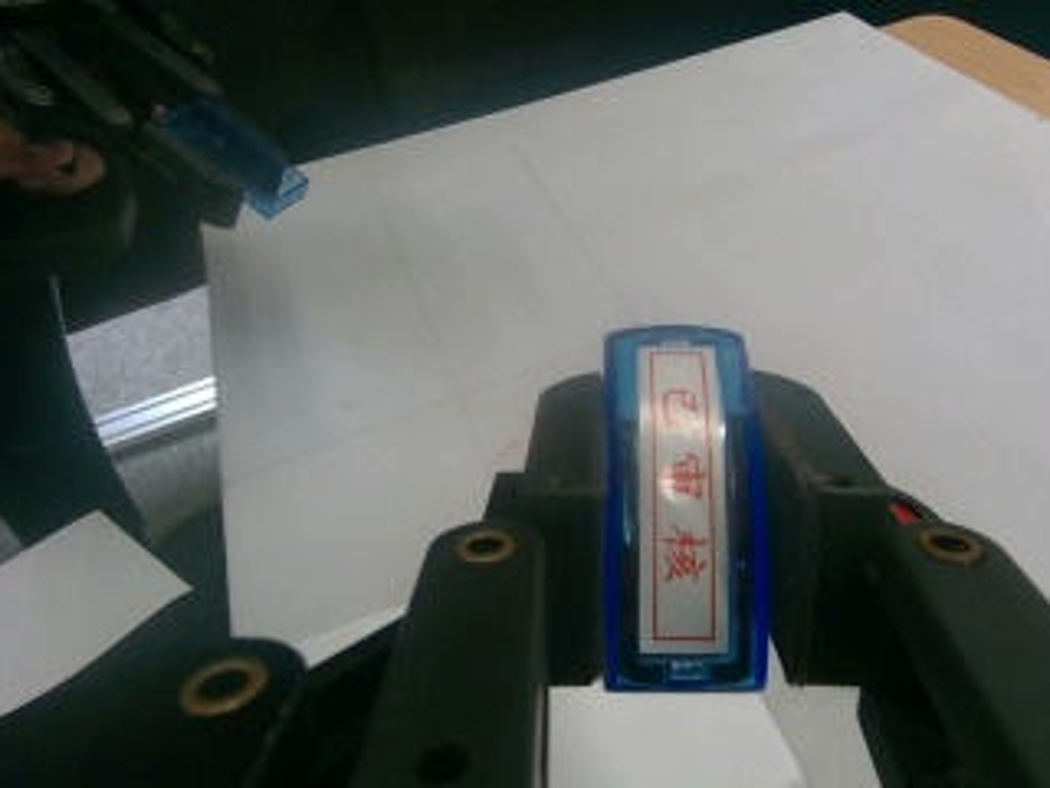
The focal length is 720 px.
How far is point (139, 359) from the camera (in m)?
1.413
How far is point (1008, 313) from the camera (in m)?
0.328
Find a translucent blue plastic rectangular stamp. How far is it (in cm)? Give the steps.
Position in the image: (684, 500)
Endpoints: (684, 326), (687, 687)
Apparent size = sqrt((687 - 684)**2 + (687 - 326)**2) = 361 px
Actual size ~ 4.7 cm
Distance = focal length * actual size / apparent size = 720 * 4.7 / 361 = 9.4 cm
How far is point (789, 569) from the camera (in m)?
0.080
